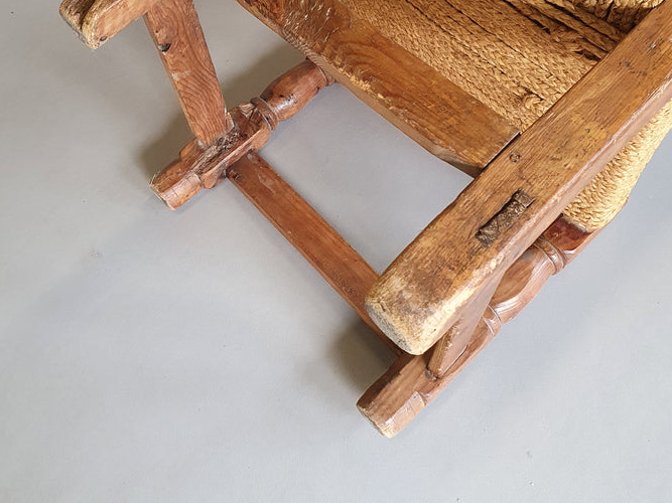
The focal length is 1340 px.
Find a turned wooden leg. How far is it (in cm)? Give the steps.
Location: (449, 348)
Endpoints: (373, 424), (581, 230)
Apparent size = sqrt((581 - 373)^2 + (424 - 230)^2) = 284 px
Real size: about 30.0 cm
Distance from the camera = focal length * real size / apparent size = 1340 * 30.0 / 284 = 141.5 cm
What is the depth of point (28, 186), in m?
1.638
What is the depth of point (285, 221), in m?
1.544
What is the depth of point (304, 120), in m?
1.679
